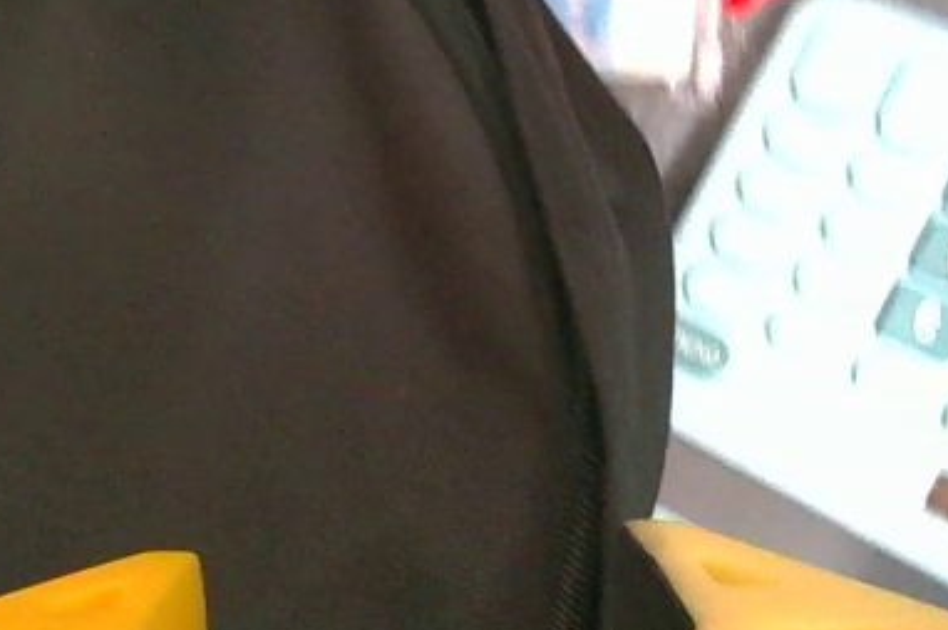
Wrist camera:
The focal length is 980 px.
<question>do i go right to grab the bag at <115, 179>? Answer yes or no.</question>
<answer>no</answer>
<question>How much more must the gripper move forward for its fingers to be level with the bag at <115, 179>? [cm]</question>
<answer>13.3 centimeters</answer>
